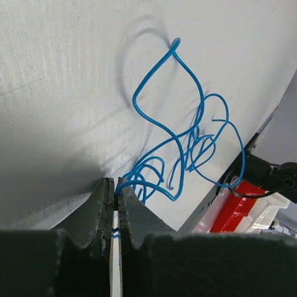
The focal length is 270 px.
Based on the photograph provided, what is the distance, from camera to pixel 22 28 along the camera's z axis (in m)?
0.07

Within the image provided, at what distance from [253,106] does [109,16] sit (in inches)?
15.96

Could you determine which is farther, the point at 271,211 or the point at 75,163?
the point at 271,211

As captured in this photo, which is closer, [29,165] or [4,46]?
[4,46]

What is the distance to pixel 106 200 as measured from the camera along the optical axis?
10.3 centimetres

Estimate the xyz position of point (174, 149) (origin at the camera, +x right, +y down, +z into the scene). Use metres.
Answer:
(0.021, 0.000, 0.234)

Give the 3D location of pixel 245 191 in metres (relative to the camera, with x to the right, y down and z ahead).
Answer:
(0.255, 0.113, 0.740)

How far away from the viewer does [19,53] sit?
0.247ft

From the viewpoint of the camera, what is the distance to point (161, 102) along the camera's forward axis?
0.550 ft

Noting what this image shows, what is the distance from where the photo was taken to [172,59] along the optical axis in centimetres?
15.4

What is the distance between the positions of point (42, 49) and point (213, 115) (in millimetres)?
222

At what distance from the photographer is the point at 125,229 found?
76mm

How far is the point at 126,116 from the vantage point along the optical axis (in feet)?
0.47

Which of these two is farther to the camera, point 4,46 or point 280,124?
point 280,124

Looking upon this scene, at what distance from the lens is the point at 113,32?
10.4 centimetres

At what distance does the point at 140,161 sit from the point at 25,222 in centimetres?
8.9

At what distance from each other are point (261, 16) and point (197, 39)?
0.399ft
